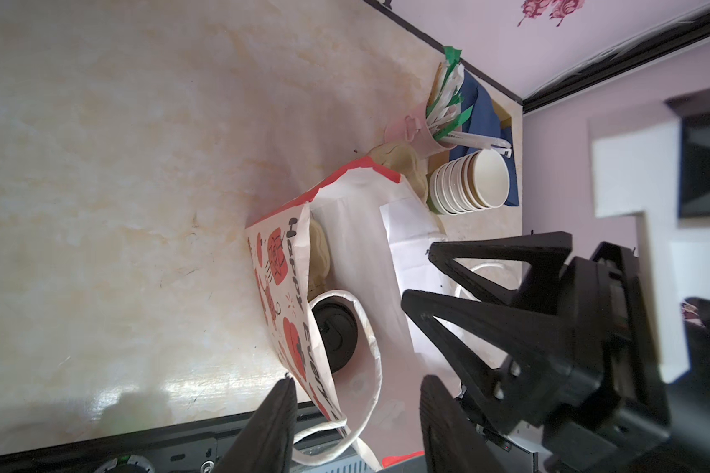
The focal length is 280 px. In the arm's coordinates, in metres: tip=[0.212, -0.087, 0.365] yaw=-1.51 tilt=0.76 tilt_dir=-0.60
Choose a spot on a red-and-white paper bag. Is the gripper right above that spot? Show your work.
Red-and-white paper bag: at (273, 274)
Spot straight below the gripper: (229, 300)
Offset right in the picture ~ 0.018 m
Offset up in the picture ~ 0.036 m
Picture right, in the arm's axes = (cos(yaw), sin(yaw)) = (cos(-1.51), sin(-1.51)) = (0.061, -0.998)
Picture up, in the arm's axes = (-sin(yaw), cos(yaw)) = (0.998, 0.061)
Move = offset right * picture right + offset up * picture up = 0.018 * (0.061, -0.998) + 0.036 * (0.998, 0.061) = (0.037, -0.016) m
New position = tip + move = (0.212, -0.087) + (0.037, -0.016) = (0.249, -0.103) m
Distance to move = sqrt(0.037**2 + (-0.016)**2) = 0.040 m
Lined up (within 0.02 m)? 0.040 >= 0.02, so no
